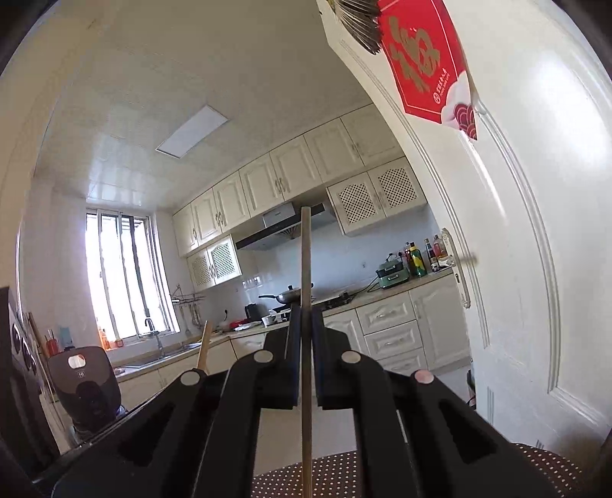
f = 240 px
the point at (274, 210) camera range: 7 feet.
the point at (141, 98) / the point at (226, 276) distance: 6 feet.
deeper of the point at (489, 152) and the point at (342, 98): The point at (342, 98).
